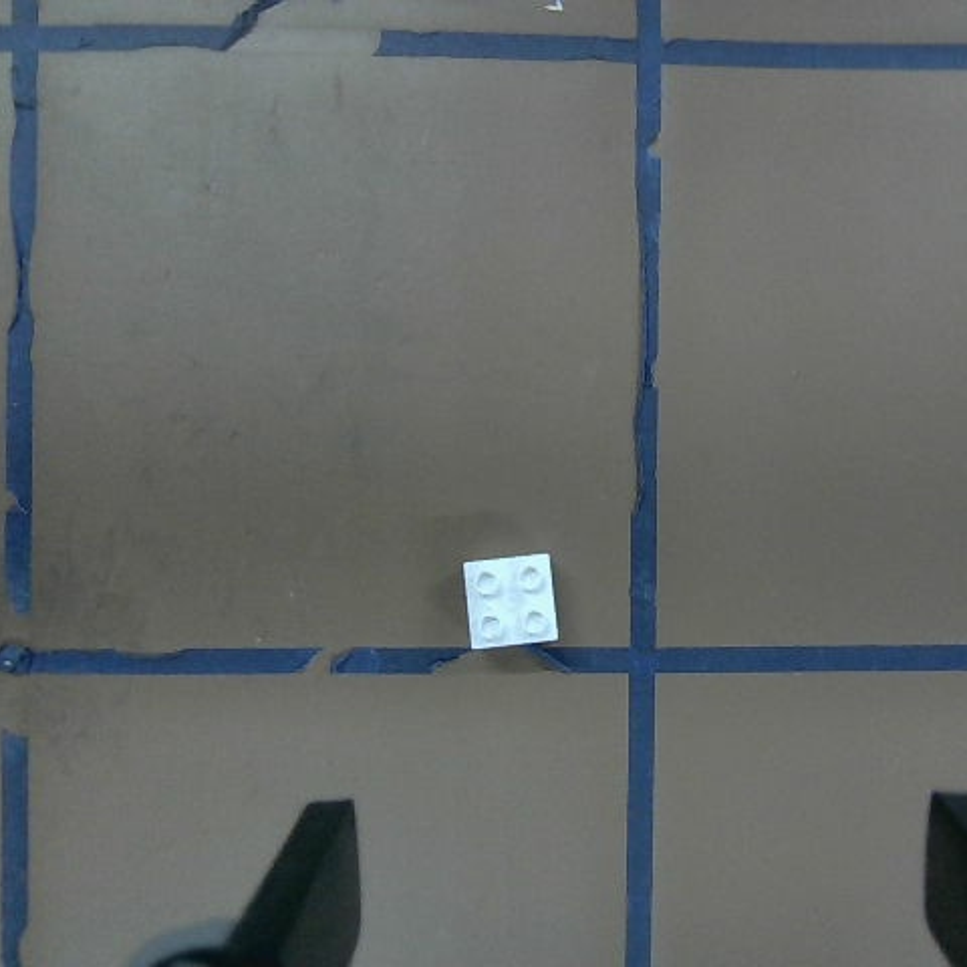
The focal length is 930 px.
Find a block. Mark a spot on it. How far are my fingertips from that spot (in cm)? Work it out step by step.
Where the fingertips would meet: pixel (639, 827), depth ≈ 16.0 cm
Block: pixel (508, 589), depth ≈ 33.7 cm
Forward = object depth - fingertip depth = 33.7 - 16.0 = 17.7 cm
Right of the fingertips ≈ -3.5 cm
Down from the fingertips ≈ -2.0 cm
Distance = sqrt(forward^2 + right^2 + down^2) = sqrt(17.7^2 + (-3.5)^2 + (-2.0)^2) = 18.2 cm
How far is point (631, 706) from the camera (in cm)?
36.0
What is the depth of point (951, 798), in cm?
14.0
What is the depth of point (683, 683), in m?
0.361
